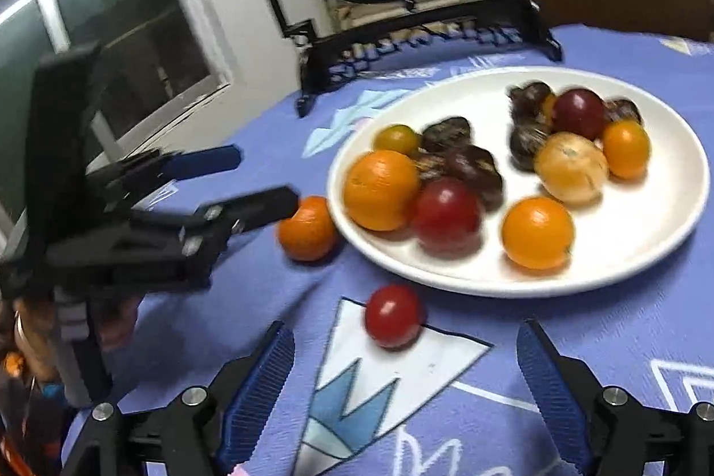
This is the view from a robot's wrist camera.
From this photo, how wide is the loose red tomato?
29 mm
